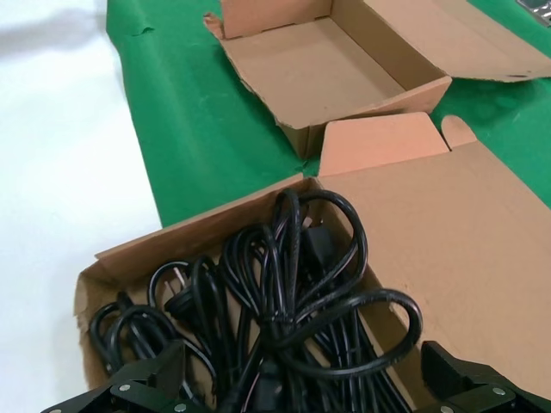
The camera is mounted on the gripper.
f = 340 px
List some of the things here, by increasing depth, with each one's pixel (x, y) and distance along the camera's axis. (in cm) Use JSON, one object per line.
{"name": "black power cable", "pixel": [275, 325], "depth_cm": 20.8}
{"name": "brown cardboard box", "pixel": [448, 225], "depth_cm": 28.5}
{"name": "brown cardboard box", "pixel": [313, 64], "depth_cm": 45.3}

